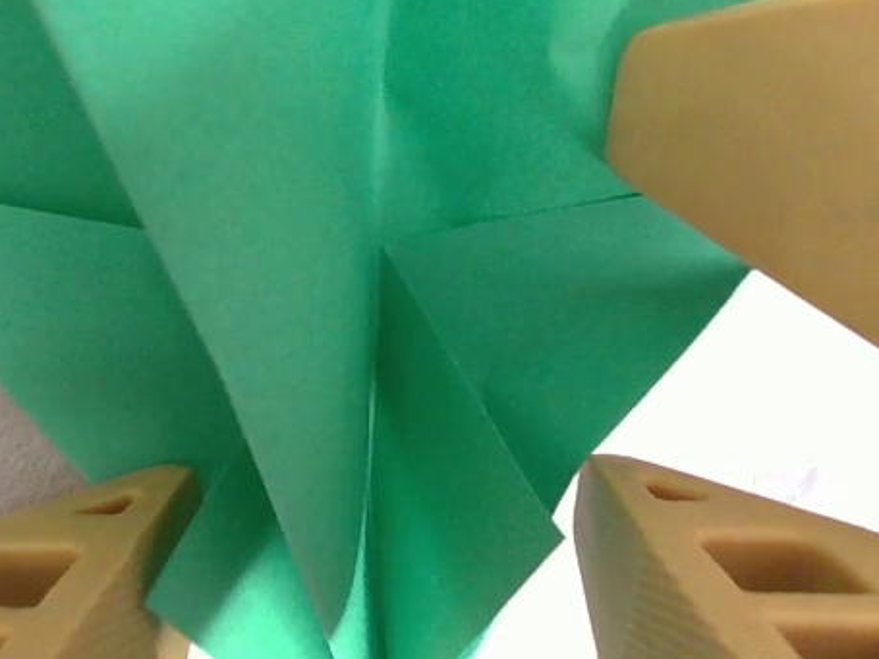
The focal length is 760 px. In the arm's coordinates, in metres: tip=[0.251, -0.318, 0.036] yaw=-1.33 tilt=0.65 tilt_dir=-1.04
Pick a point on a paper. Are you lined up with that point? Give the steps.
Paper: at (194, 37)
Going straight down, the gripper lands at: (383, 492)
Gap right in the image ≈ -0.024 m
Gap up in the image ≈ 0.055 m
Image right, in the arm's axes = (cos(yaw), sin(yaw)) = (cos(-1.33), sin(-1.33)) = (0.238, -0.971)
Image up, in the arm's axes = (-sin(yaw), cos(yaw)) = (0.971, 0.238)
Move = gap right * image right + gap up * image up = -0.024 * (0.238, -0.971) + 0.055 * (0.971, 0.238) = (0.048, 0.036) m
Target = tip + move = (0.251, -0.318) + (0.048, 0.036) = (0.299, -0.282) m
Length of the move = sqrt(0.048^2 + 0.036^2) = 0.060 m
Lined up (within 0.02 m)? 0.060 >= 0.02, so no
